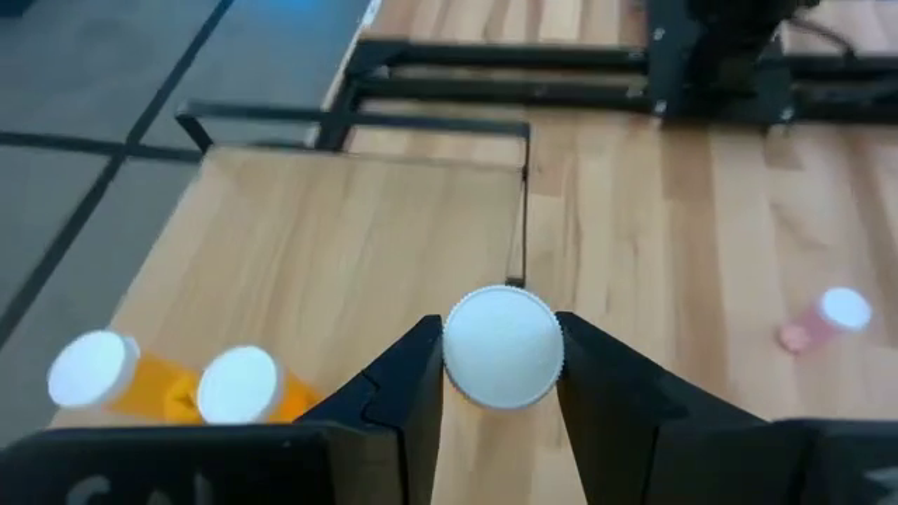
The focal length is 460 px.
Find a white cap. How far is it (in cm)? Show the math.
Pixel: (503, 341)
Opposite edges: (503, 286), (503, 408)
Size in pixels = 408 - 286 = 122 px
True size: about 2.6 cm
Depth = focal length * true size / size in pixels = 460 * 2.6 / 122 = 9.8 cm
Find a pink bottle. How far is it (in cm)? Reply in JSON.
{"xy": [836, 316], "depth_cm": 27.8}
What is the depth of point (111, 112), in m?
1.84
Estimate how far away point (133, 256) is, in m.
1.48
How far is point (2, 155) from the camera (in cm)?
179.3
